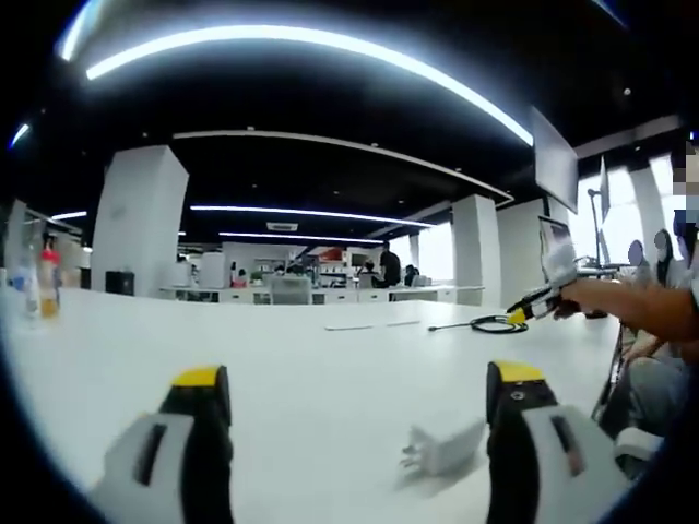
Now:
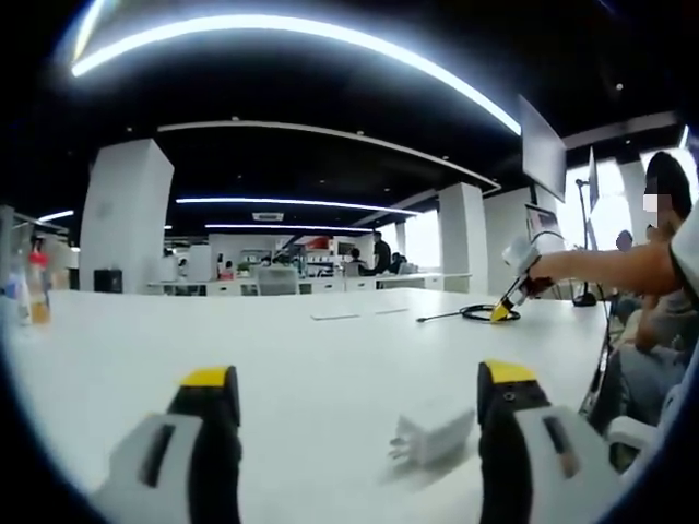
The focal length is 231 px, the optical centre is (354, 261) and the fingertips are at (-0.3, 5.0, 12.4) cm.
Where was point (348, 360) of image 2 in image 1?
[359, 371]
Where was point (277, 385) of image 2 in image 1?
[285, 392]
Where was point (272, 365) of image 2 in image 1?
[281, 372]
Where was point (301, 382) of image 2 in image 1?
[311, 390]
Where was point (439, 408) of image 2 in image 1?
[451, 418]
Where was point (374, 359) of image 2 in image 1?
[385, 370]
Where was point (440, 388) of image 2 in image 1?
[451, 399]
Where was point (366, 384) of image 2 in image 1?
[377, 395]
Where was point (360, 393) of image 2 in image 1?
[371, 403]
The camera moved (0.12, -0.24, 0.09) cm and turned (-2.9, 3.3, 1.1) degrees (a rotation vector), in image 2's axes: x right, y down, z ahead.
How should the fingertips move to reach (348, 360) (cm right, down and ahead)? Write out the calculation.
Match in image 1: (359, 371)
Lens distortion: small
Corrected for the turn = (359, 371) rotated by (2.9, -3.3, -1.1) degrees = (348, 357)
Disparity in y = 357 - 360 = -3 px, too small to triangulate
Estimated depth ≈ 31.5 cm
Right of the camera ≈ -0.8 cm
Down from the camera ≈ 14.4 cm
From the fingertips = (right, down, depth) - fingertips = (-0.8, 14.4, 31.5) - (-0.3, 5.0, 12.4) = (-0.5, 9.4, 19.1) cm
Would closing now pinch that exact spot? no
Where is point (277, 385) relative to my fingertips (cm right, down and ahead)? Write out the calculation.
Match in image 1: (285, 392)
Lens distortion: too large to triangulate
Estimated depth ≈ 22.8 cm
Right of the camera ≈ -8.9 cm
Down from the camera ≈ 14.3 cm
From the fingertips = (right, down, depth) - fingertips = (-8.9, 14.3, 22.8) - (-0.3, 5.0, 12.4) = (-8.6, 9.3, 10.4) cm
Would closing now pinch that exact spot? no
